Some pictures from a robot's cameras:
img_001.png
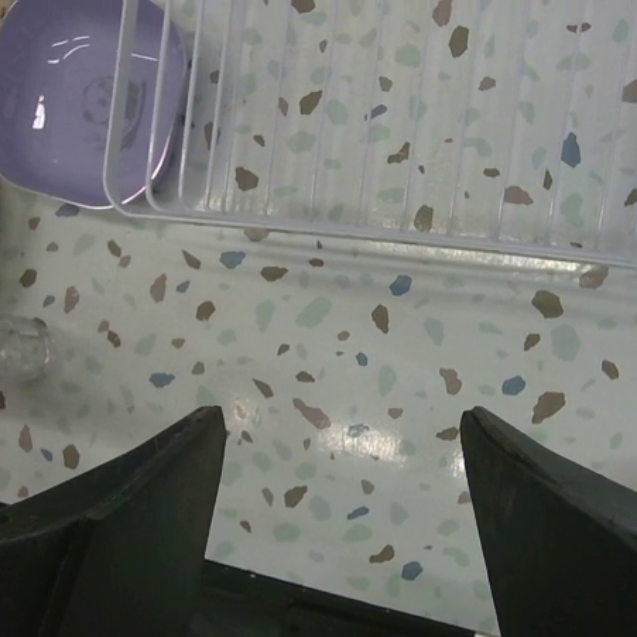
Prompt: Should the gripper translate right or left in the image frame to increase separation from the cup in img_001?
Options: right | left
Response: right

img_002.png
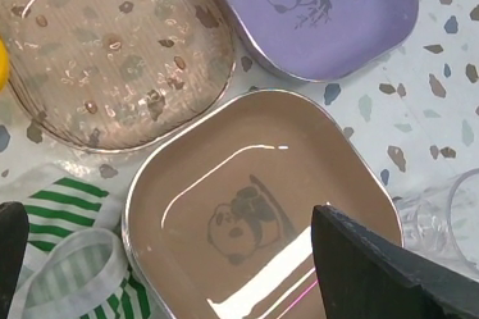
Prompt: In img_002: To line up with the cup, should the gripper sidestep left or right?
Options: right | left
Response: right

